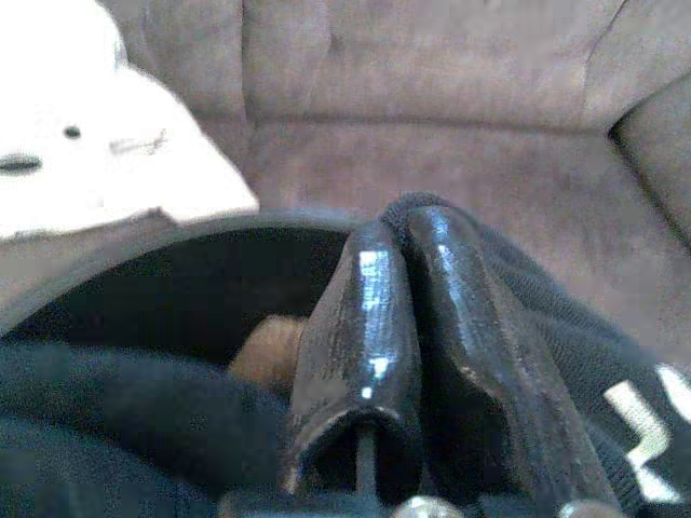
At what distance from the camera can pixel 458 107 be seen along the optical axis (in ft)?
2.429

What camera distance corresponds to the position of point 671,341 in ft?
1.881

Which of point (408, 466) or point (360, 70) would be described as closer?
point (408, 466)

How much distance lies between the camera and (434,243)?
0.239 ft

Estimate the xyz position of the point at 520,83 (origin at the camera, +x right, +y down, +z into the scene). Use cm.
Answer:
(29.0, -28.6, 72.0)

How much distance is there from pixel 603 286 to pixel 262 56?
62.8 centimetres

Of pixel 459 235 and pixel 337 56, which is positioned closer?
pixel 459 235

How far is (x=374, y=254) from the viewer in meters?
0.072

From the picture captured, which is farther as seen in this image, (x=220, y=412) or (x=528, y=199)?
(x=528, y=199)

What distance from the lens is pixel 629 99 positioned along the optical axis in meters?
0.740

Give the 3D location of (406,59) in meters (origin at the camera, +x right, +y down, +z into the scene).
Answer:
(0.098, -0.317, 0.703)

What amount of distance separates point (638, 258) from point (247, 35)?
69.3 cm

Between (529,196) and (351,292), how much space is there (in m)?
0.735

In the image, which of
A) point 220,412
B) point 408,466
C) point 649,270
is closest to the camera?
point 408,466

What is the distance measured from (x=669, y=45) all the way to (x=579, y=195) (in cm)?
26.8

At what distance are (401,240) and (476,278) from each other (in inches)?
0.85

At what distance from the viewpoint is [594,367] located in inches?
4.02

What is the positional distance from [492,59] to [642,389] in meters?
0.719

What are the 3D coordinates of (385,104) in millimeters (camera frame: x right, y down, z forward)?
(68, -257, 737)

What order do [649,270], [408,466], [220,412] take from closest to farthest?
[408,466]
[220,412]
[649,270]

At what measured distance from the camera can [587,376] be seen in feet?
0.334

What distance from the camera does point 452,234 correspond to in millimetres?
75

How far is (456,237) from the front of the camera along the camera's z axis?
0.074 metres
